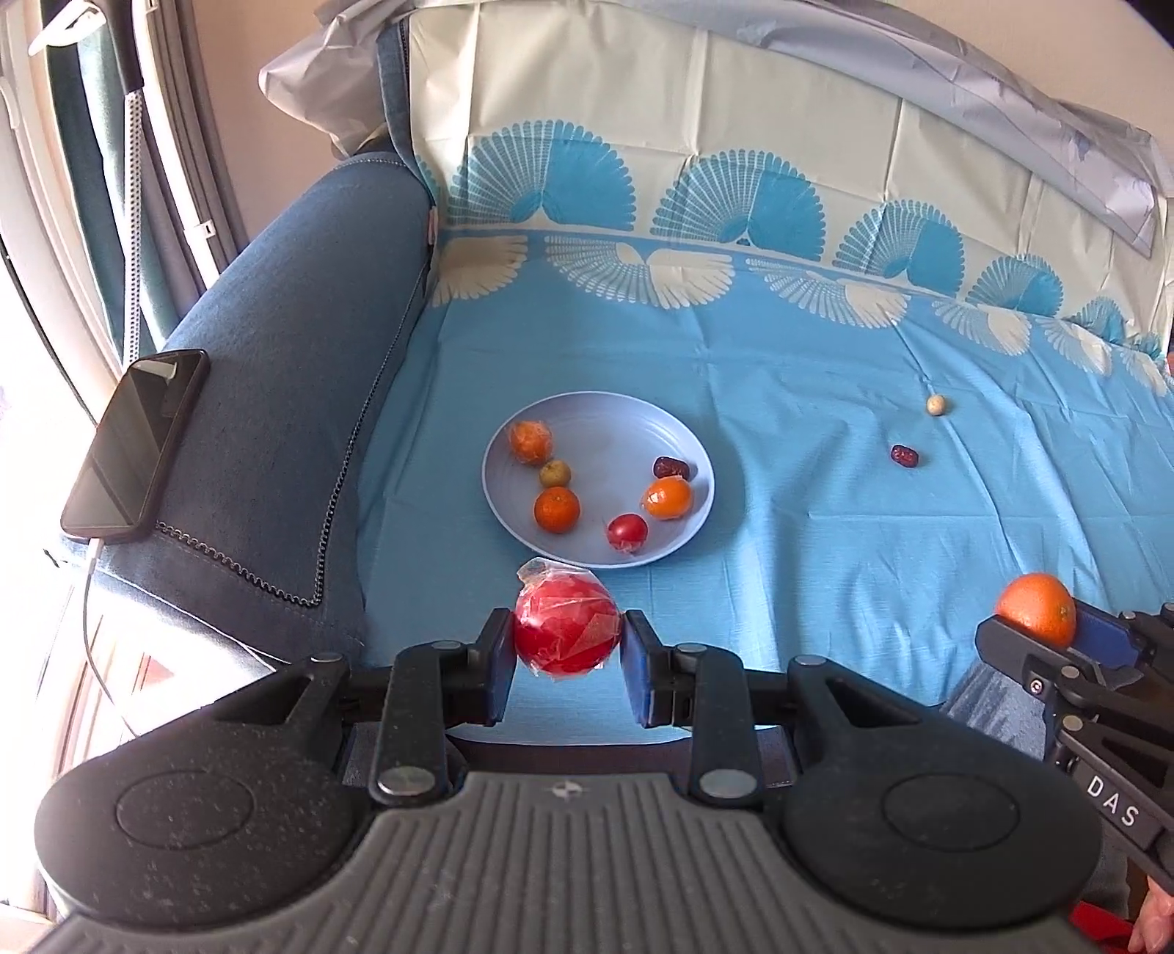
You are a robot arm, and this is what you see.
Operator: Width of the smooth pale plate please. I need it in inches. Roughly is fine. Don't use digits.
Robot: Eight inches.
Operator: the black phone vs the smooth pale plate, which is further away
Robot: The smooth pale plate.
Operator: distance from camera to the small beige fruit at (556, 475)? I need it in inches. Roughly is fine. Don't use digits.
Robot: Eighteen inches.
